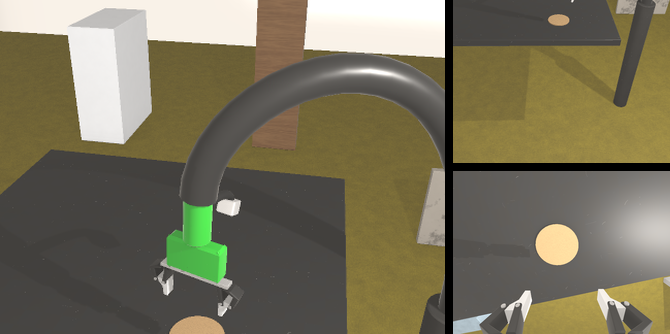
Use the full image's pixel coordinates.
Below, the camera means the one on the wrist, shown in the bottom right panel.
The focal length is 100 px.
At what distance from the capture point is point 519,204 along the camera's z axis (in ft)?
0.635

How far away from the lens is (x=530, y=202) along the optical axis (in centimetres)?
19.2

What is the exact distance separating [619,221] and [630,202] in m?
0.036

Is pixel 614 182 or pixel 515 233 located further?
pixel 515 233

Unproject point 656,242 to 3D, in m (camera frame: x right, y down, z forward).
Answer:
(0.205, -0.021, 0.214)

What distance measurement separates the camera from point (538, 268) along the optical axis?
247mm

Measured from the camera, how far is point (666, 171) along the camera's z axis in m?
0.168

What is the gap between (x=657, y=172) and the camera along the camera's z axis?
169 millimetres

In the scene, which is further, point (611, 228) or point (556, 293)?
point (556, 293)

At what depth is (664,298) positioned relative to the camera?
1168 mm

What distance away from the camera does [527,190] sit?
18.4 centimetres

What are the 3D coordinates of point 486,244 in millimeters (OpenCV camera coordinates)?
(-171, -17, 227)

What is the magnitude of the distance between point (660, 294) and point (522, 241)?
161.4 cm

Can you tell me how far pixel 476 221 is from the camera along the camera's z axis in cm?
20.8

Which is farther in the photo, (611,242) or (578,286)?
(578,286)

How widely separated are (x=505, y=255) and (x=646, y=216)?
313mm

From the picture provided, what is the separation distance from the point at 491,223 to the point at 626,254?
0.304m
